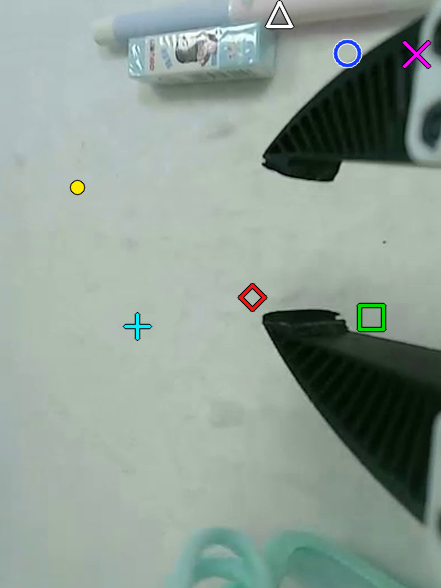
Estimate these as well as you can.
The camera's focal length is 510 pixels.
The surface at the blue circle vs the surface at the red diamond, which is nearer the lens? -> The surface at the blue circle is nearer.
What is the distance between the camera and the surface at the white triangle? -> That's 17.7 centimetres.
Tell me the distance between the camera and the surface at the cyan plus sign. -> I'd estimate 25.1 centimetres.
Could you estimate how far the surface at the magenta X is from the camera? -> It's roughly 8.1 centimetres from the lens.
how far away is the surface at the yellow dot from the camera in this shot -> Close to 25.9 centimetres.
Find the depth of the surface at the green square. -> The depth is 19.5 centimetres.
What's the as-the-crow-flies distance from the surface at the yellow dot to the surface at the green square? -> About 16.0 centimetres.
